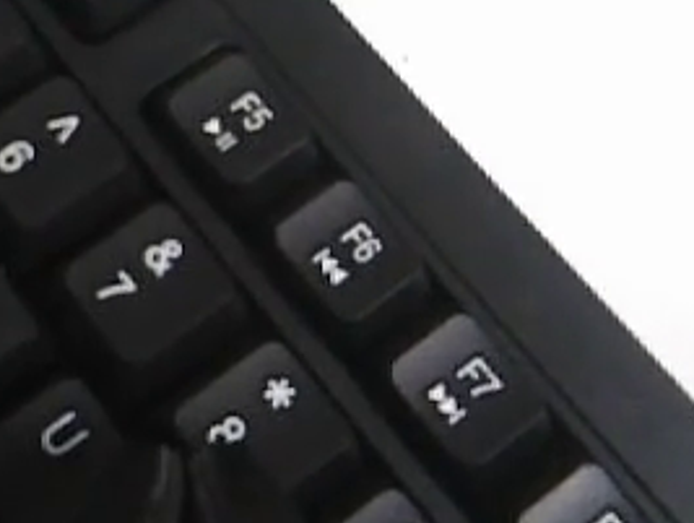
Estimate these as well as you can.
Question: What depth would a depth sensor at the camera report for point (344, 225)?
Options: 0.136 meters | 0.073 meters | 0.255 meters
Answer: 0.136 meters

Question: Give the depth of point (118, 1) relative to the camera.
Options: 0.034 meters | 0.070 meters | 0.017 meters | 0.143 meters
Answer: 0.143 meters

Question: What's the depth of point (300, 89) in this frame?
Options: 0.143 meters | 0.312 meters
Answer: 0.143 meters

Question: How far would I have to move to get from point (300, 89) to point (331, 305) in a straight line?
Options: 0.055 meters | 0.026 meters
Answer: 0.026 meters

